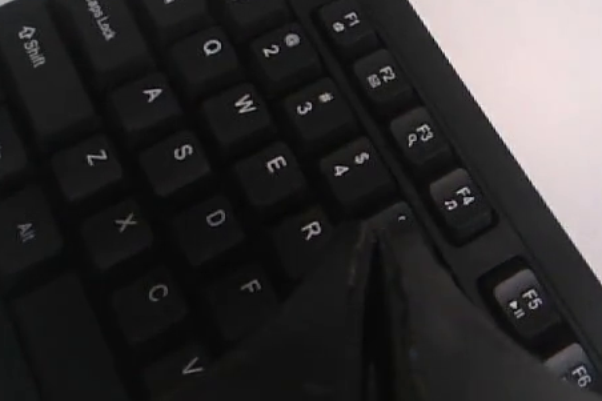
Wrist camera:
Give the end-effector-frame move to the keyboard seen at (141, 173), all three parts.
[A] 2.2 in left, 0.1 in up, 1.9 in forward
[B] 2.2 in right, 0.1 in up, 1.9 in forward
[A] 2.2 in left, 0.1 in up, 1.9 in forward
